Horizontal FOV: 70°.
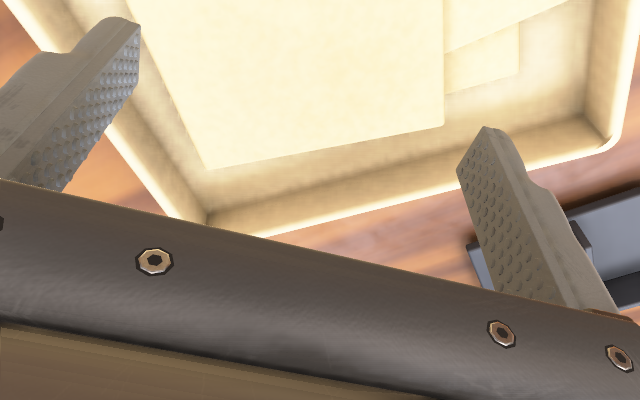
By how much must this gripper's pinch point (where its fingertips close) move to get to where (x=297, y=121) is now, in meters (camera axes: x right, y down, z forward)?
(-0.010, -0.011, 0.097)

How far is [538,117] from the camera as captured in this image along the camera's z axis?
27.7 cm

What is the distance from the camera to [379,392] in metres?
0.056

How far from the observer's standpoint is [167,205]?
0.870 feet

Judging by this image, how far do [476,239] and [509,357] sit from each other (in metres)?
0.304

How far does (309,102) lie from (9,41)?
0.506ft

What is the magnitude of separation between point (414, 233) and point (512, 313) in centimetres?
27.6

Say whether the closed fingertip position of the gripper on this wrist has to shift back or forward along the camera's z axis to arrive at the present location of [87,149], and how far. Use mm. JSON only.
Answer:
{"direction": "back", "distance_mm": 35}

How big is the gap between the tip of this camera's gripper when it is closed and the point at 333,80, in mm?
87

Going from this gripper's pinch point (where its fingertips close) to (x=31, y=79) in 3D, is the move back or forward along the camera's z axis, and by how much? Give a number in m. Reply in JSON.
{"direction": "back", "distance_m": 0.051}

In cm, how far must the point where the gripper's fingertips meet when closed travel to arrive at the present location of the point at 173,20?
10.0

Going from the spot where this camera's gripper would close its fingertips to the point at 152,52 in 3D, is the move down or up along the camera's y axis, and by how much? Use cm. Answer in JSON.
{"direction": "up", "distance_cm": 3.9}

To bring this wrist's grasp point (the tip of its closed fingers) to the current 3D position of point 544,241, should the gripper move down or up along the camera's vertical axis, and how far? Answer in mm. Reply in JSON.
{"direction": "down", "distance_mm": 42}

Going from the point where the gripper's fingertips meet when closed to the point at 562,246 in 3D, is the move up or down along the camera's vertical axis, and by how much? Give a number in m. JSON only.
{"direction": "down", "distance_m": 0.043}

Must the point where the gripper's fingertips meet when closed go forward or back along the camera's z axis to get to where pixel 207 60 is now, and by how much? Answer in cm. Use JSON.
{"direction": "forward", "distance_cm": 7.1}

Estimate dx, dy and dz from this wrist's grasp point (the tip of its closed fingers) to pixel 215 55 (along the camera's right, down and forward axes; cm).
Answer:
(-4.8, -3.8, 6.9)

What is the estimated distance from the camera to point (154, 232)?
0.062 meters

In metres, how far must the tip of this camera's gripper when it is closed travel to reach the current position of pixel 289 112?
0.095

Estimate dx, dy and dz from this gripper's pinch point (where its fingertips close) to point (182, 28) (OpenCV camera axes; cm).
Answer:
(-6.1, -4.7, 6.0)

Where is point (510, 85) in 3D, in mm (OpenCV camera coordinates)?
(109, -65, 261)
